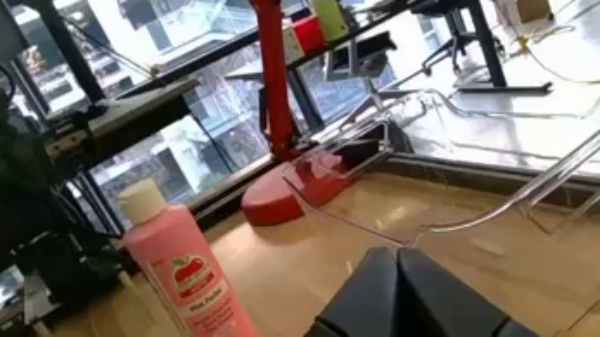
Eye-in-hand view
- Please estimate how far the tall pink paint bottle located at (194,291) lies ahead of the gripper tips along its pointing axis. Round it.
- ~10 in
- How much left-right adjustment before the fingers are lined up with the tall pink paint bottle located at (194,291)? Round it.
- Left by 5 in
- Should the gripper go up or down in the onboard camera view so it's aimed squarely at the tall pink paint bottle located at (194,291)?
- Down
